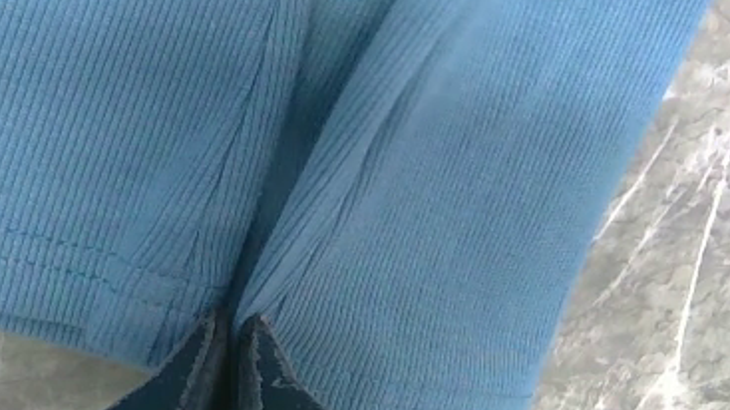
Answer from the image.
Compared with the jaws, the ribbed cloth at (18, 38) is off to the left.
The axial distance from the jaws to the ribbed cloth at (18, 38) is 25 mm.
